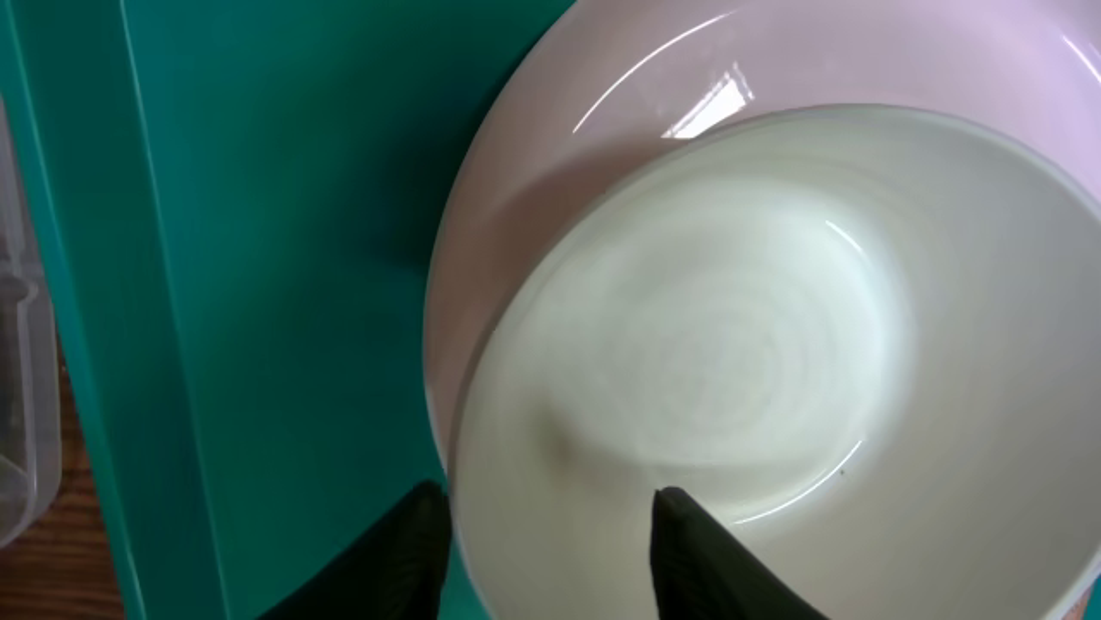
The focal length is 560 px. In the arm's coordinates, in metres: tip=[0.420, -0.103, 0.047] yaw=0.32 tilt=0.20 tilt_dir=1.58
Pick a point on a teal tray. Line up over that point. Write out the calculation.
Teal tray: at (243, 130)
Spot straight below the gripper: (537, 410)
Offset right in the picture: about -0.064 m
Offset up in the picture: about 0.063 m
Picture right, in the arm's axes = (cos(yaw), sin(yaw)) = (cos(0.32), sin(0.32)) = (0.949, 0.315)
Picture up, in the arm's axes = (-sin(yaw), cos(yaw)) = (-0.315, 0.949)
Move = offset right * picture right + offset up * picture up = -0.064 * (0.949, 0.315) + 0.063 * (-0.315, 0.949) = (-0.081, 0.040) m
New position = tip + move = (0.420, -0.103) + (-0.081, 0.040) = (0.339, -0.063) m
Distance to move = sqrt((-0.081)^2 + 0.040^2) = 0.090 m
Already lined up (within 0.02 m)? 0.090 >= 0.02, so no
